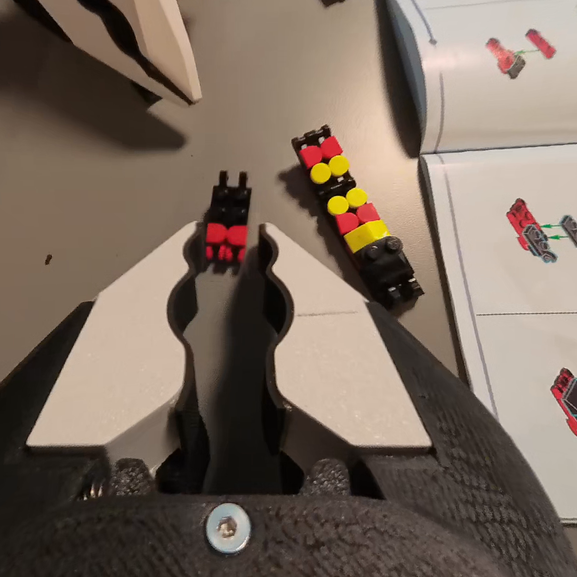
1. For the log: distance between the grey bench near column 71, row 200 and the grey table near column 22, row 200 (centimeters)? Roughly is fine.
2 centimeters
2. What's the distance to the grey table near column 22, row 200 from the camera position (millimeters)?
157 millimeters
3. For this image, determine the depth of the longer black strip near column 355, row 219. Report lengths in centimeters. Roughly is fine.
15 centimeters
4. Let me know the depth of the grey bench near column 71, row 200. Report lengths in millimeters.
158 millimeters
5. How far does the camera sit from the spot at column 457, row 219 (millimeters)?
162 millimeters
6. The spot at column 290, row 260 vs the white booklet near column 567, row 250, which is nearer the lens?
the spot at column 290, row 260
